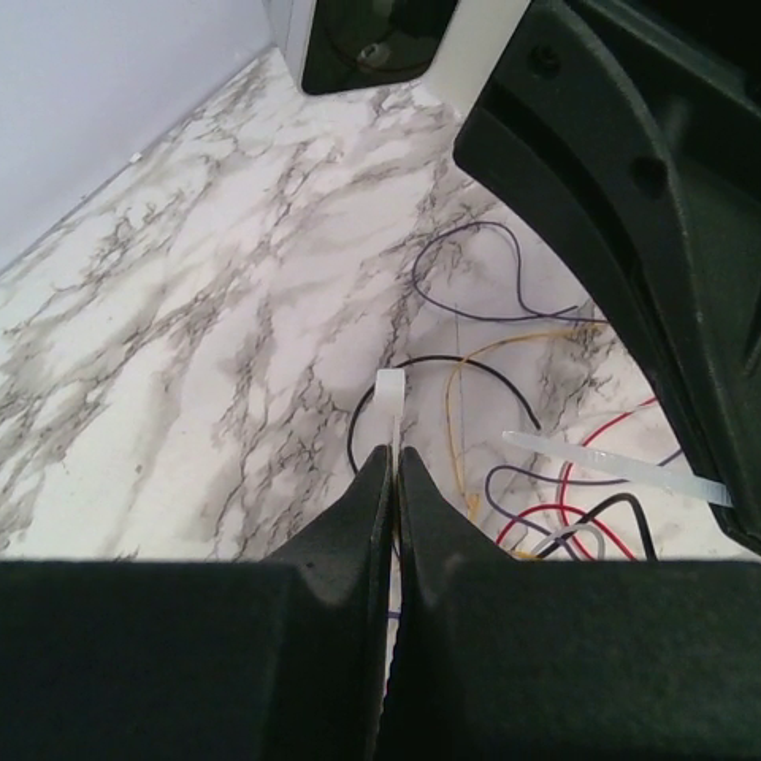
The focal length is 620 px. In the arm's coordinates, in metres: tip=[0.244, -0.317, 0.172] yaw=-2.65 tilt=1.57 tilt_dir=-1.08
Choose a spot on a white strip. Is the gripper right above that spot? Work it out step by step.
White strip: at (687, 484)
Going straight down, the gripper lands at: (460, 657)
Offset right in the image ≈ 0.068 m
Offset up in the image ≈ -0.015 m, after correcting for the viewing angle (in raw pixels, the point is above the landing spot)
Image right, in the arm's axes = (cos(yaw), sin(yaw)) = (cos(-2.65), sin(-2.65)) = (-0.882, -0.472)
Image up, in the arm's axes = (-sin(yaw), cos(yaw)) = (0.472, -0.882)
Move = offset right · image right + offset up · image up = 0.068 · (-0.882, -0.472) + (-0.015) · (0.472, -0.882) = (-0.067, -0.019) m
Goal = tip + move = (0.244, -0.317) + (-0.067, -0.019) = (0.177, -0.336) m
Distance to move = √((-0.067)² + (-0.019)²) = 0.070 m
Lined up (within 0.02 m)? 0.070 ≥ 0.02, so no
